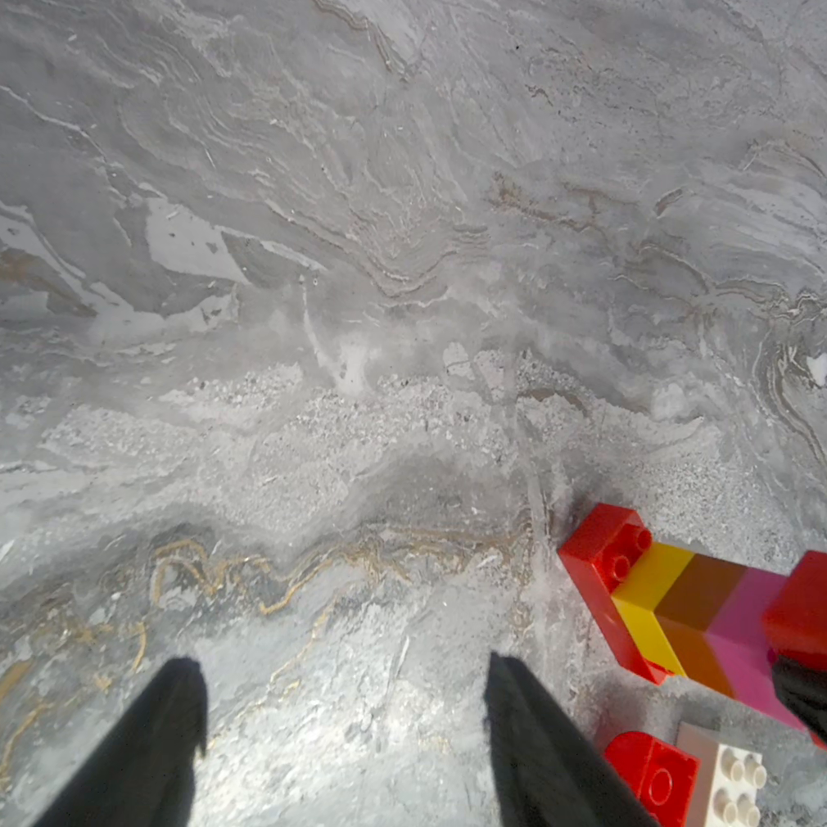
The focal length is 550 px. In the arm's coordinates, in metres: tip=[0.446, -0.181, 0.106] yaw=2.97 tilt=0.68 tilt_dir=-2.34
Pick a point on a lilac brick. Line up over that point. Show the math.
Lilac brick: pixel (738, 643)
Where the gripper would land: (230, 568)
Offset right in the image ≈ 0.153 m
Offset up in the image ≈ -0.025 m
Image right, in the arm's axes = (cos(yaw), sin(yaw)) = (cos(2.97), sin(2.97)) = (-0.985, 0.171)
Image up, in the arm's axes = (-sin(yaw), cos(yaw)) = (-0.171, -0.985)
Move = offset right · image right + offset up · image up = 0.153 · (-0.985, 0.171) + (-0.025) · (-0.171, -0.985) = (-0.146, 0.051) m
New position = tip + move = (0.446, -0.181) + (-0.146, 0.051) = (0.300, -0.130) m
Distance to move = √((-0.146)² + 0.051²) = 0.155 m
Already lined up (within 0.02 m)? 0.155 ≥ 0.02, so no
